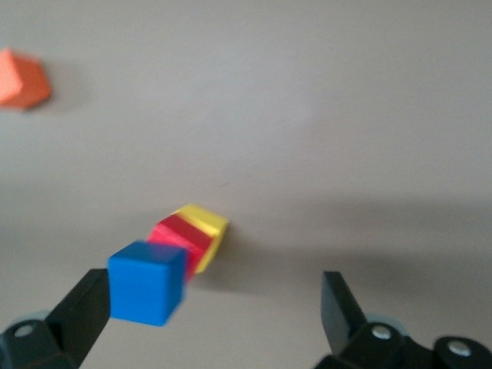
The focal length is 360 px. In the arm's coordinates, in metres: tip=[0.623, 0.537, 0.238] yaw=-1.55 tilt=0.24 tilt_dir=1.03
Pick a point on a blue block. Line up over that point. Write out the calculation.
Blue block: at (146, 273)
Going straight down, the gripper lands at: (275, 204)
Gap right in the image ≈ -0.076 m
Gap up in the image ≈ -0.027 m
Image right, in the arm's axes = (cos(yaw), sin(yaw)) = (cos(-1.55), sin(-1.55)) = (0.021, -1.000)
Image up, in the arm's axes = (-sin(yaw), cos(yaw)) = (1.000, 0.021)
Move = gap right × image right + gap up × image up = -0.076 × (0.021, -1.000) + (-0.027) × (1.000, 0.021) = (-0.029, 0.075) m
Goal = tip + move = (0.623, 0.537) + (-0.029, 0.075) = (0.594, 0.612) m
Length of the move = √((-0.029)² + 0.075²) = 0.080 m
Lined up to begin with (within 0.02 m)? 0.080 ≥ 0.02, so no
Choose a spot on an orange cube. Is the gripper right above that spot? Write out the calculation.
Orange cube: at (11, 81)
Going straight down, the gripper lands at: (275, 204)
Gap right in the image ≈ -0.279 m
Gap up in the image ≈ 0.138 m
Image right, in the arm's axes = (cos(yaw), sin(yaw)) = (cos(-1.55), sin(-1.55)) = (0.021, -1.000)
Image up, in the arm's axes = (-sin(yaw), cos(yaw)) = (1.000, 0.021)
Move = gap right × image right + gap up × image up = -0.279 × (0.021, -1.000) + 0.138 × (1.000, 0.021) = (0.132, 0.282) m
Goal = tip + move = (0.623, 0.537) + (0.132, 0.282) = (0.755, 0.819) m
Length of the move = √(0.132² + 0.282²) = 0.311 m
Lined up (within 0.02 m)? 0.311 ≥ 0.02, so no
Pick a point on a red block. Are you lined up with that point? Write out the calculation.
Red block: at (171, 231)
Going straight down, the gripper lands at: (275, 204)
Gap right in the image ≈ -0.081 m
Gap up in the image ≈ -0.011 m
Image right, in the arm's axes = (cos(yaw), sin(yaw)) = (cos(-1.55), sin(-1.55)) = (0.021, -1.000)
Image up, in the arm's axes = (-sin(yaw), cos(yaw)) = (1.000, 0.021)
Move = gap right × image right + gap up × image up = -0.081 × (0.021, -1.000) + (-0.011) × (1.000, 0.021) = (-0.013, 0.081) m
Goal = tip + move = (0.623, 0.537) + (-0.013, 0.081) = (0.610, 0.618) m
Length of the move = √((-0.013)² + 0.081²) = 0.082 m
Lined up (within 0.02 m)? 0.082 ≥ 0.02, so no
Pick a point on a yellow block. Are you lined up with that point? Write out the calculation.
Yellow block: at (207, 221)
Going straight down, the gripper lands at: (275, 204)
Gap right in the image ≈ -0.067 m
Gap up in the image ≈ -0.014 m
Image right, in the arm's axes = (cos(yaw), sin(yaw)) = (cos(-1.55), sin(-1.55)) = (0.021, -1.000)
Image up, in the arm's axes = (-sin(yaw), cos(yaw)) = (1.000, 0.021)
Move = gap right × image right + gap up × image up = -0.067 × (0.021, -1.000) + (-0.014) × (1.000, 0.021) = (-0.015, 0.067) m
Goal = tip + move = (0.623, 0.537) + (-0.015, 0.067) = (0.608, 0.604) m
Length of the move = √((-0.015)² + 0.067²) = 0.069 m
Lined up (within 0.02 m)? 0.069 ≥ 0.02, so no
